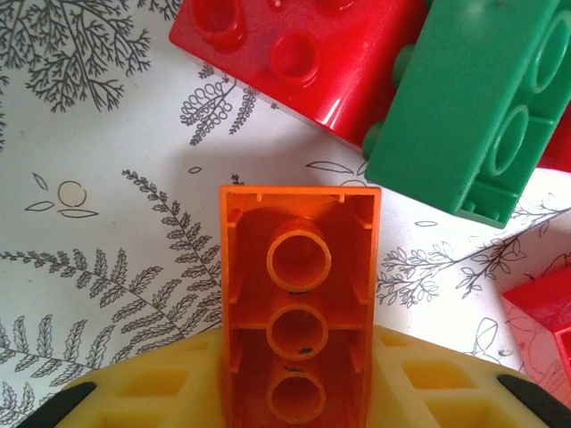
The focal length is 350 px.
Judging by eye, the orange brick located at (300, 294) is 80 millimeters from the camera.
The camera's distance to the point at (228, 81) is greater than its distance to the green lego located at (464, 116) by 28 millimeters.
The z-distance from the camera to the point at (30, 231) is 93 millimeters.
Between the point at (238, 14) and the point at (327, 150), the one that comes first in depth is the point at (238, 14).
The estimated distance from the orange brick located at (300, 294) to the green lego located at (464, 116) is 49 millimeters.
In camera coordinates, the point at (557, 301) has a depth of 80 millimeters.
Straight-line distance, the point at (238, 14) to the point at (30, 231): 79 millimeters.
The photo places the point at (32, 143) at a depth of 88 millimeters.
